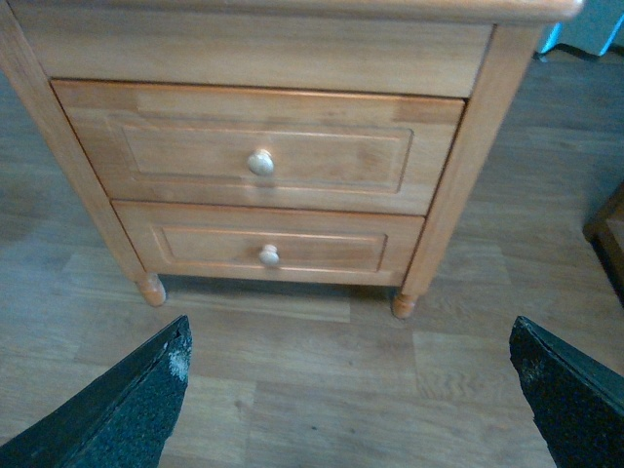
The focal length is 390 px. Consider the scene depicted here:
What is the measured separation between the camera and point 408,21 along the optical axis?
28.6 centimetres

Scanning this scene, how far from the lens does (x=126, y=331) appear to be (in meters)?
0.63

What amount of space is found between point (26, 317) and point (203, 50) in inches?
22.97

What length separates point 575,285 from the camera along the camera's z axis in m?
0.70

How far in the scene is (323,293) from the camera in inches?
26.79

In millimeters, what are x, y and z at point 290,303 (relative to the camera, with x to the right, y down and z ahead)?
(-39, 112, 667)

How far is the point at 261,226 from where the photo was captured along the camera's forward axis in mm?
476

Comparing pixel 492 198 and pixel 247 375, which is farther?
pixel 492 198

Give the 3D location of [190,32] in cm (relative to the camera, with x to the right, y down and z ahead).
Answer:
(-9.5, -16.1, 30.0)

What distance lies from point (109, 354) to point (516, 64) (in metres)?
0.65

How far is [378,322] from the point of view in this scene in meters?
0.65

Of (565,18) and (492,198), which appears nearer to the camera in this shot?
(565,18)

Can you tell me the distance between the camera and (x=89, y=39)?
30.9cm

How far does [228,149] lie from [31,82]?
0.18 m

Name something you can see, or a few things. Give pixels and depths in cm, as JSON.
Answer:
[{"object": "drawer", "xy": [258, 162], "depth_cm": 37.8}, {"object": "floor", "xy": [292, 390], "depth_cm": 57.2}]

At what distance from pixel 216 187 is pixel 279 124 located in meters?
0.11

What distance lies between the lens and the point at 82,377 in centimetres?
57.9

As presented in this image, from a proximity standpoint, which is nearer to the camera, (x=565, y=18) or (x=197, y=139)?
(x=565, y=18)
